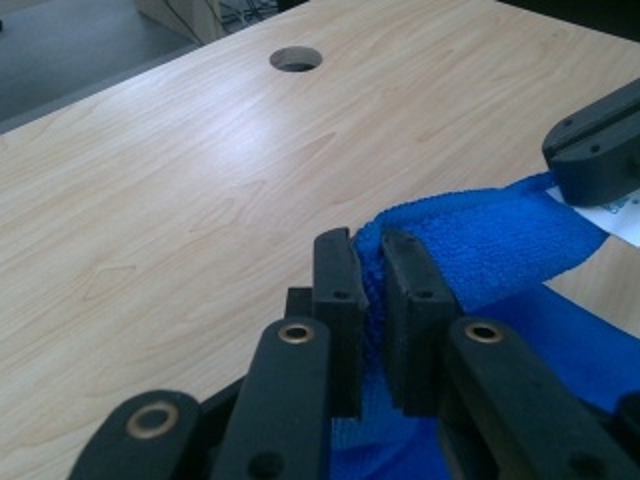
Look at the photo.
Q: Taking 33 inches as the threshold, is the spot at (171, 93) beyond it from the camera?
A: no
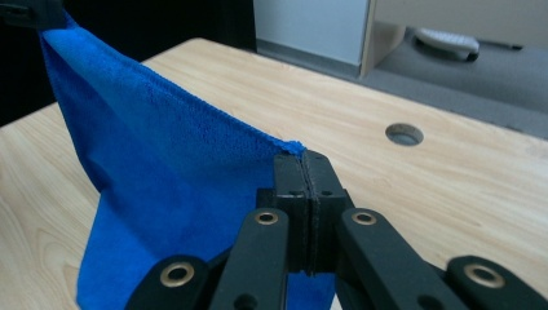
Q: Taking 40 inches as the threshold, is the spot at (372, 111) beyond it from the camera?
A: no
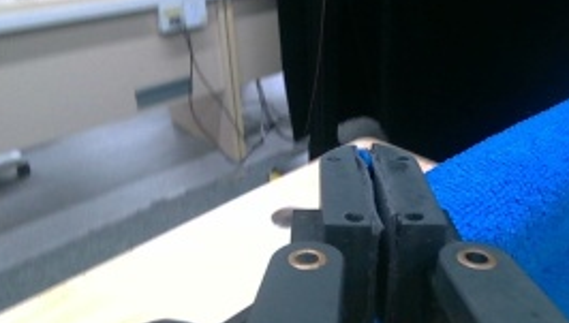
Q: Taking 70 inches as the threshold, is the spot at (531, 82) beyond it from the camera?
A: no
